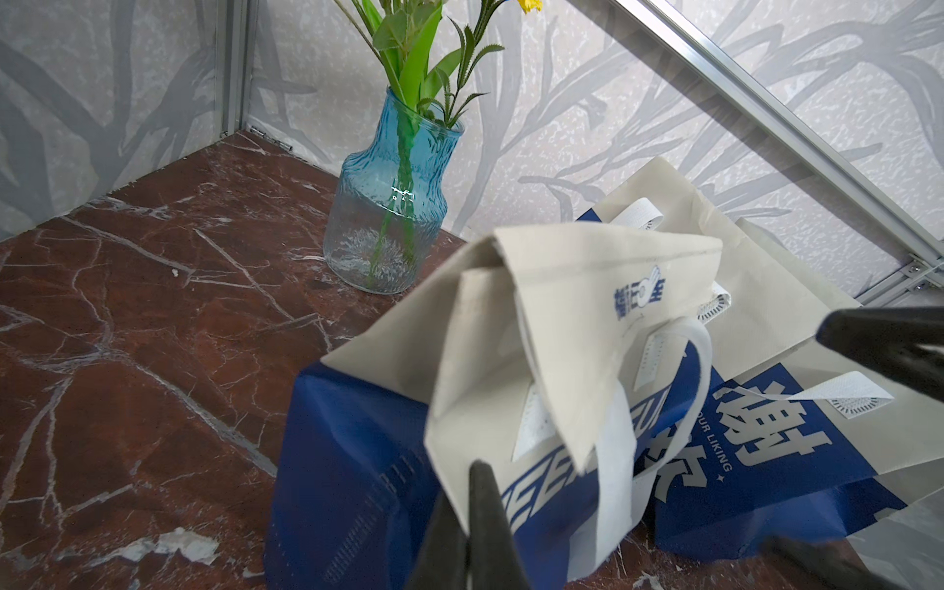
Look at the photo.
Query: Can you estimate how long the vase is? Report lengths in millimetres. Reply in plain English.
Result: Around 189 millimeters, longest side.
